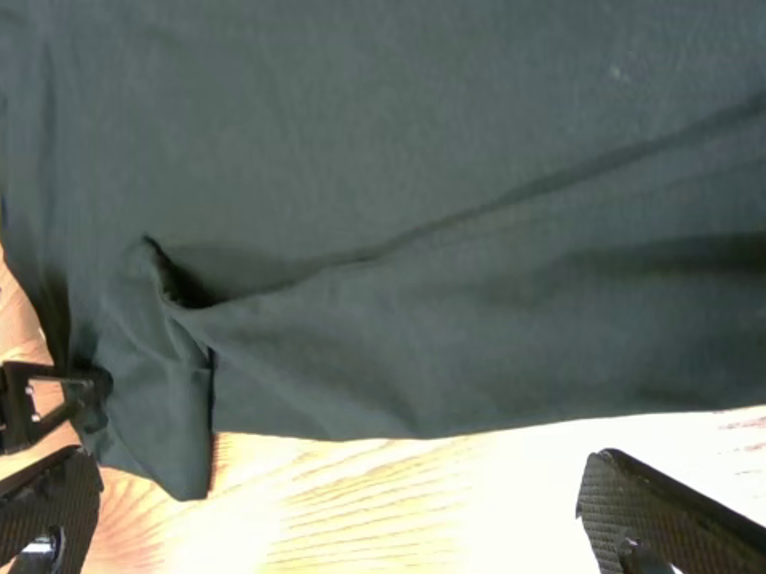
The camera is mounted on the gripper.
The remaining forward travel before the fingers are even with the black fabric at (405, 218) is 18.9 centimeters.
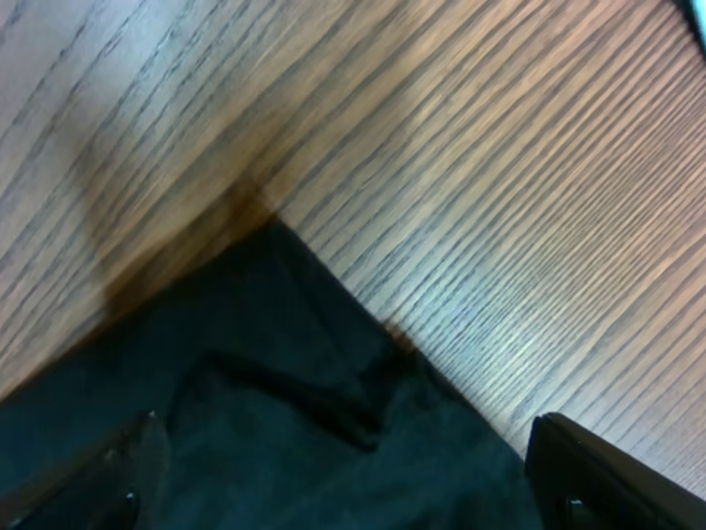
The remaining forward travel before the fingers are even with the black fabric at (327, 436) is 6.4 centimeters.
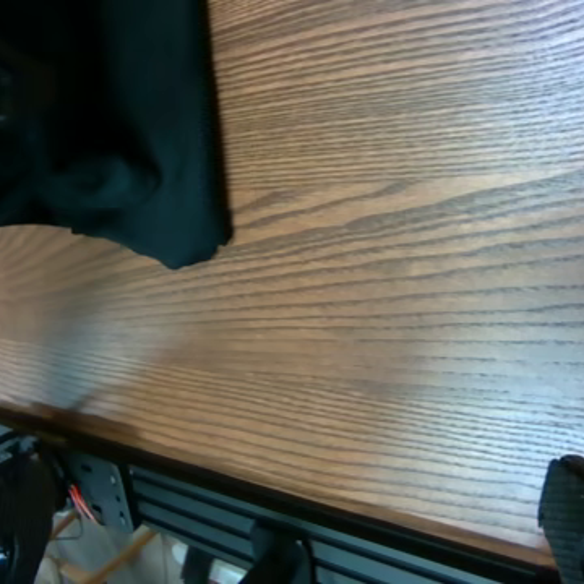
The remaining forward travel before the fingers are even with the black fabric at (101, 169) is 25.0 centimeters.
